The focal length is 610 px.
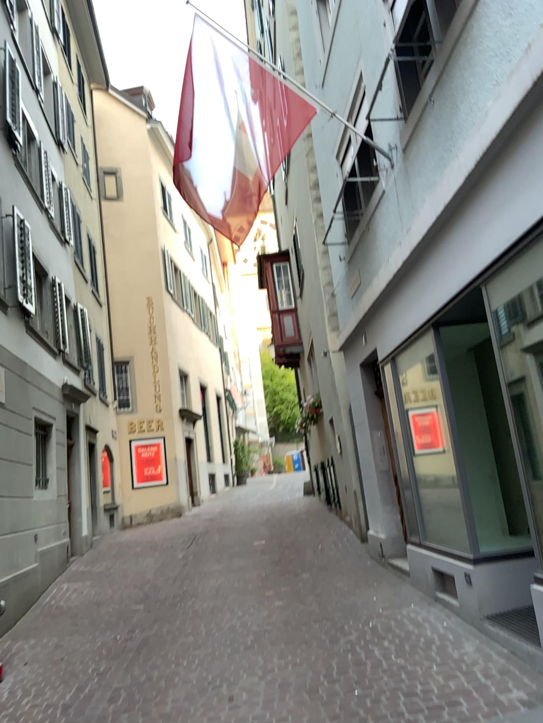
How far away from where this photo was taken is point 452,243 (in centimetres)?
421

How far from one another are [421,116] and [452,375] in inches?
80.0

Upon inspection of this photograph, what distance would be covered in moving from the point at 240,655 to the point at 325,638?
668 mm

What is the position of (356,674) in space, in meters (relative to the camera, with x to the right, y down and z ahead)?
(0.55, 2.07, 3.98)

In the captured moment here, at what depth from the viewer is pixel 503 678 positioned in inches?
140

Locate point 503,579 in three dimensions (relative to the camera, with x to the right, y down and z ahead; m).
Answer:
(1.69, 1.61, 4.45)

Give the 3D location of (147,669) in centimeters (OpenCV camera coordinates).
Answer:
(-96, 239, 466)

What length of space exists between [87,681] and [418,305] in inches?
154

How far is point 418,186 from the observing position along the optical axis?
4648 millimetres

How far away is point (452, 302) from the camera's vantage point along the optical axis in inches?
167

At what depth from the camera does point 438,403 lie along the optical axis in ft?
16.2

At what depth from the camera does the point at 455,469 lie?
15.3 feet

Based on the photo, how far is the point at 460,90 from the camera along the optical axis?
381 cm

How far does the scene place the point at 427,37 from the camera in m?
4.20

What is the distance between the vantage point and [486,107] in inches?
130
